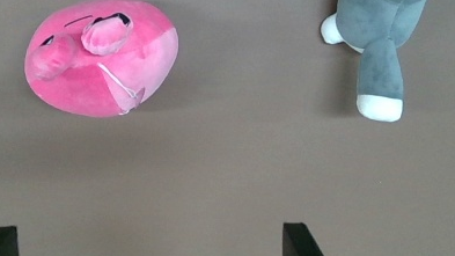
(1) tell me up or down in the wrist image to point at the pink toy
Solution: Up, in the camera frame.
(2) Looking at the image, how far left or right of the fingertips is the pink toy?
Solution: That's 6.9 cm left.
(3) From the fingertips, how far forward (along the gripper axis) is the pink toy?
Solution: The pink toy is 32.4 cm ahead.
